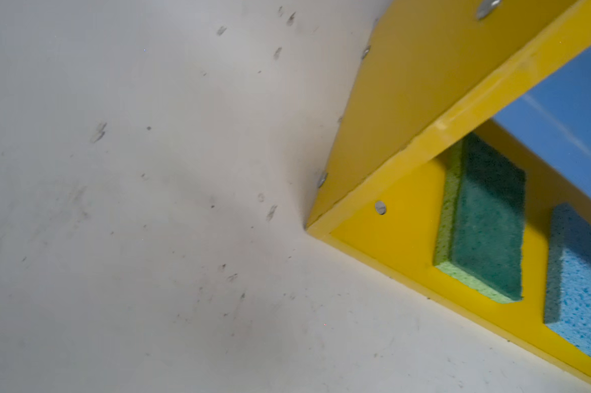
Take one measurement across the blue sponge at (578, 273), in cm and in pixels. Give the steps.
Real span ≈ 11.9 cm
Edge pixels: (578, 215), (579, 349)
Span in the image = √((579 - 578)² + (349 - 215)²) = 134 px
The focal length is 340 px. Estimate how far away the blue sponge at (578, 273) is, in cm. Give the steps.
Depth = focal length × real span / span in the image = 340 × 11.9 / 134 = 30.2 cm
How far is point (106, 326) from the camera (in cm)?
16.0
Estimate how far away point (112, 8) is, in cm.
20.3
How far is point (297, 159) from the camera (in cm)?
23.3
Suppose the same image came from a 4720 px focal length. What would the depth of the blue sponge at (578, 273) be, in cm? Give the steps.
Depth = focal length × real span / span in the image = 4720 × 11.9 / 134 = 419.2 cm
